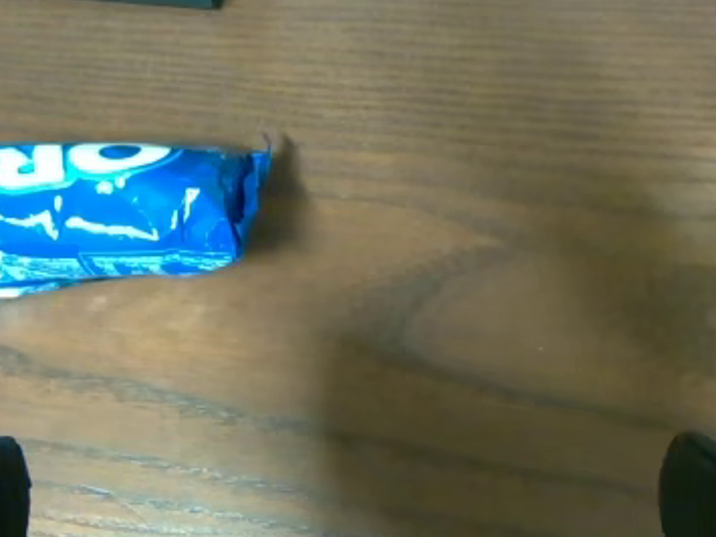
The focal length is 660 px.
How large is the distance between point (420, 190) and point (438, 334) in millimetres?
51

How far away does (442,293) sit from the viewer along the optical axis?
0.705ft

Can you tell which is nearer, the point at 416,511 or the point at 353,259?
the point at 416,511

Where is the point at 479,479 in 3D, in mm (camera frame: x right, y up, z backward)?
(35, -62, -195)

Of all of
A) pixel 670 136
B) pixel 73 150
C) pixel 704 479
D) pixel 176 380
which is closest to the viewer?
pixel 704 479

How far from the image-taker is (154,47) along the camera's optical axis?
0.252 meters

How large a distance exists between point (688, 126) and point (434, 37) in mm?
98

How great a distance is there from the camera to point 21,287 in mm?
204

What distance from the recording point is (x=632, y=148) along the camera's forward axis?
0.233m

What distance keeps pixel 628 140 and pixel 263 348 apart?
147mm

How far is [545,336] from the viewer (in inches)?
8.25

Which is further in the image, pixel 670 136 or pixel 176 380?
pixel 670 136

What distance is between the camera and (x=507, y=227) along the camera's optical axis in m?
0.223

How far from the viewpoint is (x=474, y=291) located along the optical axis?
21.5 cm

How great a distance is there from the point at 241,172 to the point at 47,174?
0.178 feet

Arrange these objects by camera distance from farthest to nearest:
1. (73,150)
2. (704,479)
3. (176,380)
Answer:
(176,380)
(73,150)
(704,479)

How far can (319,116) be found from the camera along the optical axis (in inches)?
9.44

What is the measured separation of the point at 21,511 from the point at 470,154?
18.1 cm

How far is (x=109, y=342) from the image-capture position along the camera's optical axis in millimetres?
211

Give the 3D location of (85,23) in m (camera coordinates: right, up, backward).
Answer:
(-0.110, 0.099, -0.257)

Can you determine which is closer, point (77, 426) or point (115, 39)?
point (77, 426)

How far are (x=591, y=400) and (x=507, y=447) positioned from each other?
0.030 m

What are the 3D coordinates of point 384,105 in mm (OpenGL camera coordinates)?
(10, 60, -241)
